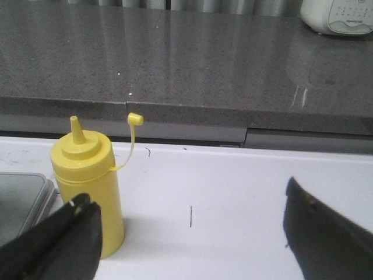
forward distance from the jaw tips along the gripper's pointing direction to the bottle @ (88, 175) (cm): 15
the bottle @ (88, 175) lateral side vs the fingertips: left
